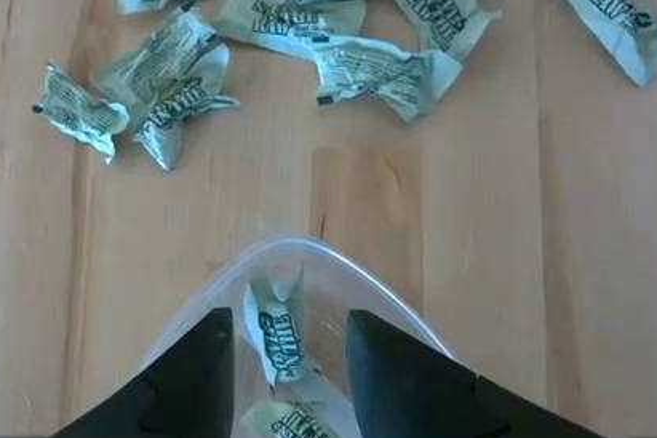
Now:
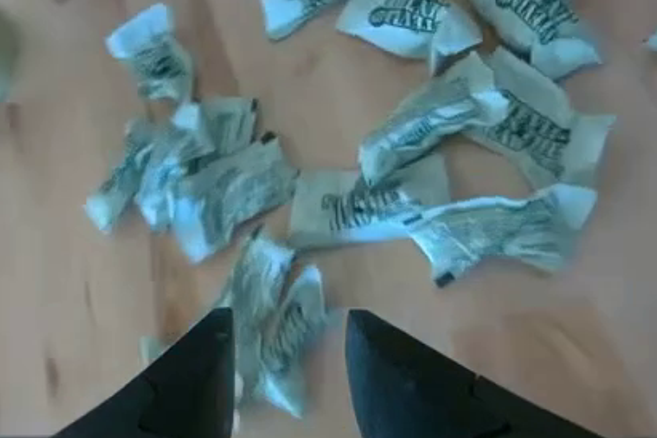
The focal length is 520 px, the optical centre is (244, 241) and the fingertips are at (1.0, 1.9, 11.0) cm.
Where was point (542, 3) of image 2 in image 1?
out of view
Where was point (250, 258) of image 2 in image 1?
[174, 26]
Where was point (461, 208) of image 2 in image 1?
[361, 45]
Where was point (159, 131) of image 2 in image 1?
out of view
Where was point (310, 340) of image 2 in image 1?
[198, 109]
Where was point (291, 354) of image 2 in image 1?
[178, 110]
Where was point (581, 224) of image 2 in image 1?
[440, 94]
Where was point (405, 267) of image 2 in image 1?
[298, 82]
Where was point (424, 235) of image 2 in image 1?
[324, 57]
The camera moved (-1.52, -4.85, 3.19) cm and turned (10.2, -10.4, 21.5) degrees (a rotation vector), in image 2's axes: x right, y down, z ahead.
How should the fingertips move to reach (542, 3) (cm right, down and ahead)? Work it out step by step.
In image 1: out of view, so can't triangulate
Depth by eye ≈ 17.6 cm
Right of the camera = (x − centre x) × depth ÷ focal length = (542 − 244) × 17.6 ÷ 520 = 10.1 cm
Down from the camera = (y − centre y) × depth ÷ focal length = (3 − 241) × 17.6 ÷ 520 = -8.1 cm
Offset = (right, down, depth) − fingertips = (10.1, -8.1, 17.6) − (1.0, 1.9, 11.0) = (9.1, -10.0, 6.6) cm
Would closing now pinch that exact spot? no
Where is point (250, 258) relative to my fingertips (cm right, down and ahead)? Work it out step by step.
In image 1: (174, 26)
Lens distortion: small
Corrected for the turn = (174, 26) rotated by (-10.2, 10.4, -21.5) degrees = (216, 149)
Parallax in y = 149 − 258 = -109 px
Pixels from centre = 149 − 241 = -92 px
Depth = (focal length × move down − pixels from centre × move ahead) ÷ parallax = (520 × (-4.85) − (-92) × 3.19) ÷ (-109) = (-2522 − (-293.48)) ÷ (-109) = -2228.52 ÷ (-109) = 20.4 cm
Right of the camera = (x − centre x) × depth ÷ focal length = (250 − 244) × 20.4 ÷ 520 = 0.2 cm
Down from the camera = (y − centre y) × depth ÷ focal length = (258 − 241) × 20.4 ÷ 520 = 0.7 cm
Offset = (right, down, depth) − fingertips = (0.2, 0.7, 20.4) − (1.0, 1.9, 11.0) = (-0.8, -1.2, 9.4) cm
Would closing now pinch that exact spot? no
